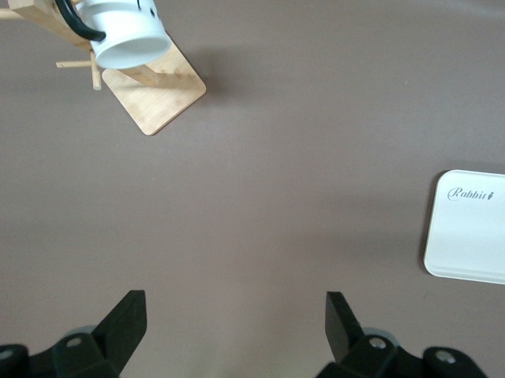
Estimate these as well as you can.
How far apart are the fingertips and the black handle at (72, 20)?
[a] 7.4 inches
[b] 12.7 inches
b
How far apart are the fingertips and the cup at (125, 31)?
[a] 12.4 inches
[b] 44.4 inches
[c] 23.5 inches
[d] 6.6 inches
a
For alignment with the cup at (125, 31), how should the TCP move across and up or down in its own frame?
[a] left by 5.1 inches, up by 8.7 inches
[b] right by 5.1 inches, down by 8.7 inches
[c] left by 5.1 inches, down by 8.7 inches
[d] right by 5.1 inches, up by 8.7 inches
a
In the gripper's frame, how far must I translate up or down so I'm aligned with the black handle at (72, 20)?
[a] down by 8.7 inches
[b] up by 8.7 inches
b
